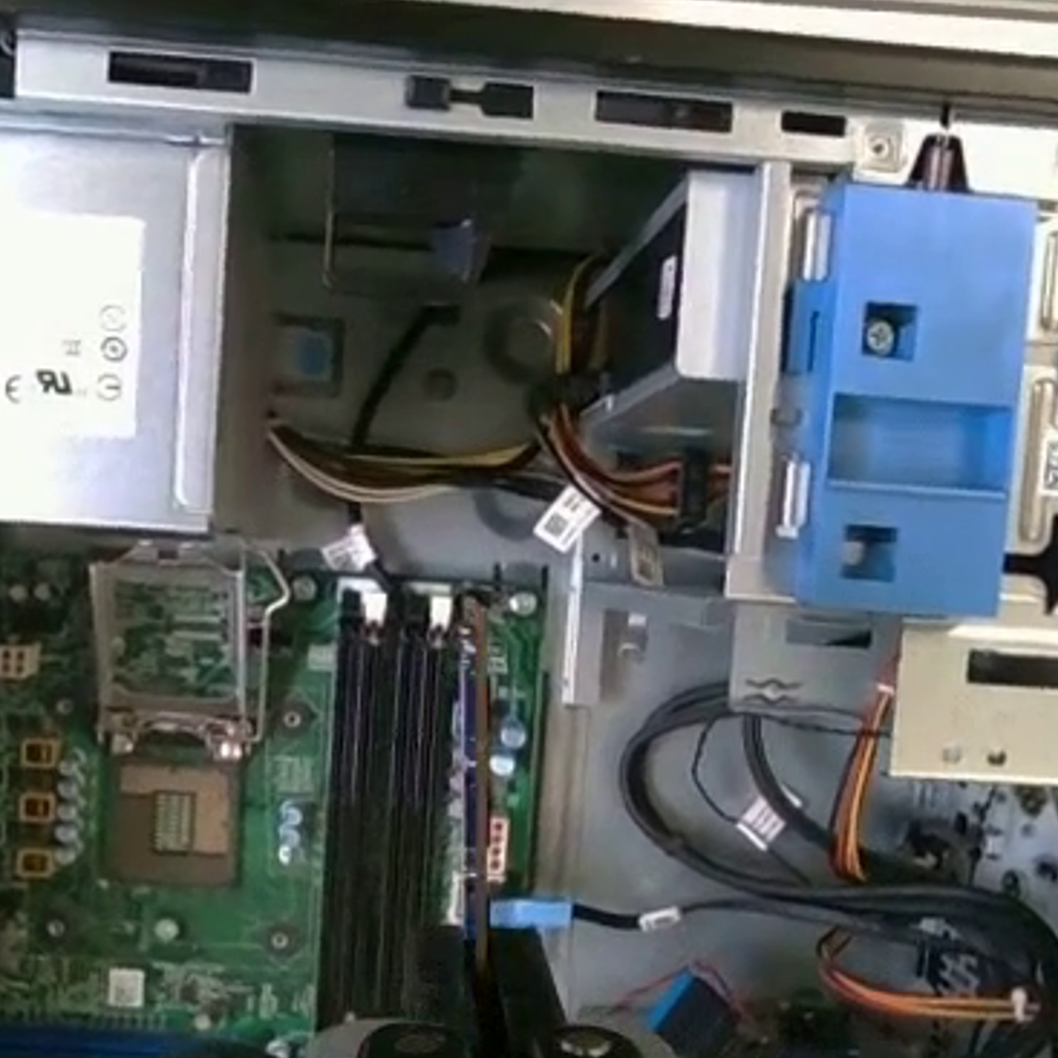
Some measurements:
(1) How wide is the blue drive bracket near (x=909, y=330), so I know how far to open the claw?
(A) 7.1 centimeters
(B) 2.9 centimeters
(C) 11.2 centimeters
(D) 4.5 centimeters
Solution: D
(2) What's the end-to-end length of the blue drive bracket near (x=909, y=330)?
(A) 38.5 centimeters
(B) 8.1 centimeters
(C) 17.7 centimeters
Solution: B
